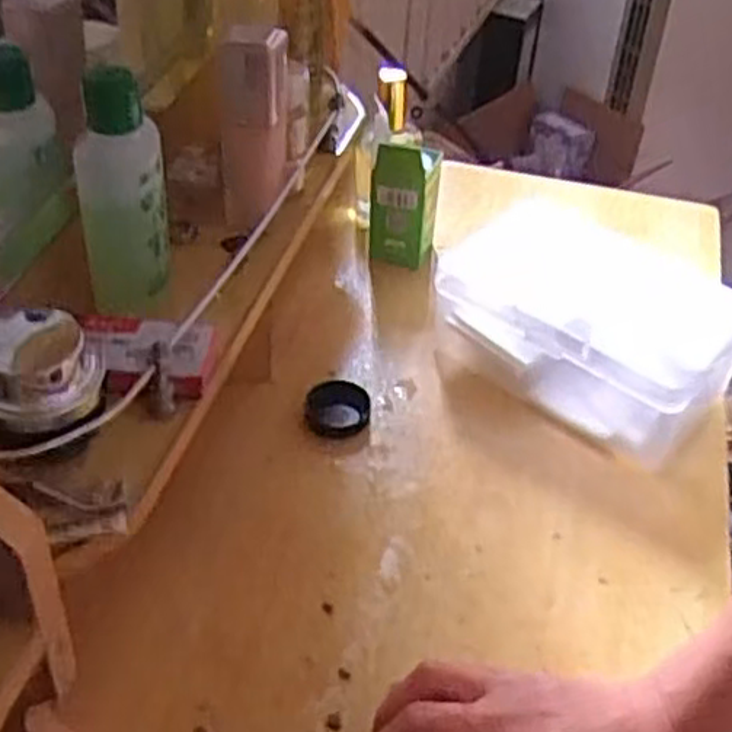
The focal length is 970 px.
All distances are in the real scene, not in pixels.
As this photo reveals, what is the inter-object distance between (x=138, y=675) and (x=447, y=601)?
15.5 centimetres

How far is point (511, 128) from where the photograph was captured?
5.747ft

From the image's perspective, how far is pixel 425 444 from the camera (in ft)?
1.897

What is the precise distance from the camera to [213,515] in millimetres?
511

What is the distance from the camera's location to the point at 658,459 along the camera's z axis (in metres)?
0.566

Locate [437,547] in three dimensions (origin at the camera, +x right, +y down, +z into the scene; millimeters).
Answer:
(38, 97, 523)

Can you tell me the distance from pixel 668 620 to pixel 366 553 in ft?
0.517

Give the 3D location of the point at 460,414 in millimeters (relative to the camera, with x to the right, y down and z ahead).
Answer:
(59, 30, 602)

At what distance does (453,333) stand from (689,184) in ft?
4.406

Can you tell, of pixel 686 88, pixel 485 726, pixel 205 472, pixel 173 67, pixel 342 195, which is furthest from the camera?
pixel 686 88

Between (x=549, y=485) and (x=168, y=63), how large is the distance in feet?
1.110

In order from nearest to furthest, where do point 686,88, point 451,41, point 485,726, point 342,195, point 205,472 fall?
point 485,726, point 205,472, point 342,195, point 451,41, point 686,88

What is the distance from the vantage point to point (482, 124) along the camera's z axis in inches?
64.91

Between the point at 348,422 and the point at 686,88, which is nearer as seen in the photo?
the point at 348,422

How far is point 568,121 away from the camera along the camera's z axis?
1.724 metres

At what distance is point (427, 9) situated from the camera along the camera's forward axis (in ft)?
4.382

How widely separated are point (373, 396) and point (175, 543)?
0.162 m

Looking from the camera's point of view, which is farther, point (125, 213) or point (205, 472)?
point (205, 472)

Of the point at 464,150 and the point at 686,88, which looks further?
the point at 686,88

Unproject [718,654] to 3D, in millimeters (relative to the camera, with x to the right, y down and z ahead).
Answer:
(145, 119, 402)

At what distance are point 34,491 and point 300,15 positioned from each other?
0.340 metres

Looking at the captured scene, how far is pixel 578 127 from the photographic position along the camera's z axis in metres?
1.720

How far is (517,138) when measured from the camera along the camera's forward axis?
1.789 meters
